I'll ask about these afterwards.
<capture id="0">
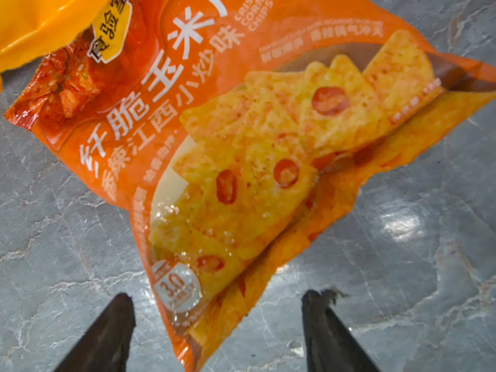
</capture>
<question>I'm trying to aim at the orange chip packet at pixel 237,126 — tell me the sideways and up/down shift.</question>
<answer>0.8 cm right, then 5.1 cm up</answer>
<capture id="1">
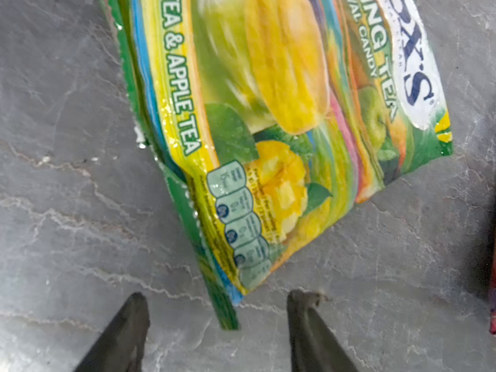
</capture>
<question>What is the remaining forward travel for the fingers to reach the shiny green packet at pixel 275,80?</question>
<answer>3.4 cm</answer>
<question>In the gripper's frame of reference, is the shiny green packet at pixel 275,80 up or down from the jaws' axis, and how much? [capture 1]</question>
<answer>6.2 cm up</answer>
